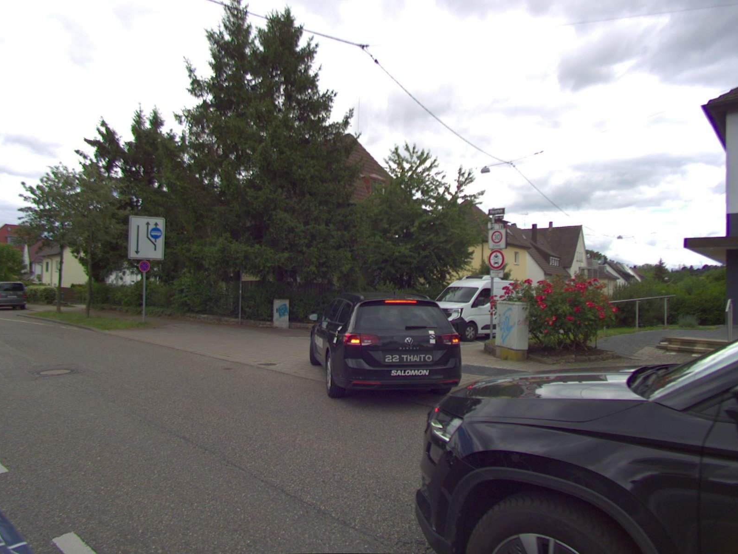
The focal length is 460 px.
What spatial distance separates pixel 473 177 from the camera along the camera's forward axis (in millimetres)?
25925

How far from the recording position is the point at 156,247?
686 inches

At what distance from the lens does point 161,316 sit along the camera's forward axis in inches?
843

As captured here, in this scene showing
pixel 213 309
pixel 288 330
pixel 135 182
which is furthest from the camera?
pixel 135 182

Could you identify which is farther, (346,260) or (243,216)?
(243,216)

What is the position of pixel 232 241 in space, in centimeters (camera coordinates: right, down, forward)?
(-558, -142, 1852)

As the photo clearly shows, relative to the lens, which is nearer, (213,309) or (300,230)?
(300,230)

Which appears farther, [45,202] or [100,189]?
[45,202]

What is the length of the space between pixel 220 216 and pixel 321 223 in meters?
4.00

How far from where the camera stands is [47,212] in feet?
73.9

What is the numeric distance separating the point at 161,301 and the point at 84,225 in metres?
4.85

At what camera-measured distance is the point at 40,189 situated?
72.2ft

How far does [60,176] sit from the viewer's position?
19725 millimetres

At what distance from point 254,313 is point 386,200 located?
10798mm

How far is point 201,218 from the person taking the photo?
18.8m

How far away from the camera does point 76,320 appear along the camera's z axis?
18.3 metres

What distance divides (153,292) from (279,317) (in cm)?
950

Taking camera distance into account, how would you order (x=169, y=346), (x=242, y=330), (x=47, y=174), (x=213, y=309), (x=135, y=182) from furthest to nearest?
(x=135, y=182) > (x=47, y=174) > (x=213, y=309) > (x=242, y=330) > (x=169, y=346)

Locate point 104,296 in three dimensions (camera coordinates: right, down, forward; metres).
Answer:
(-16.42, 1.16, 27.80)

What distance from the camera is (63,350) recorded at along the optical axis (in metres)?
10.1

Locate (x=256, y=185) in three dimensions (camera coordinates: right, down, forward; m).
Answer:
(-4.48, -3.52, 18.10)

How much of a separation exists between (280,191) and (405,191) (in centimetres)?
1000

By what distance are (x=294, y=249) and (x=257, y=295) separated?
237 cm
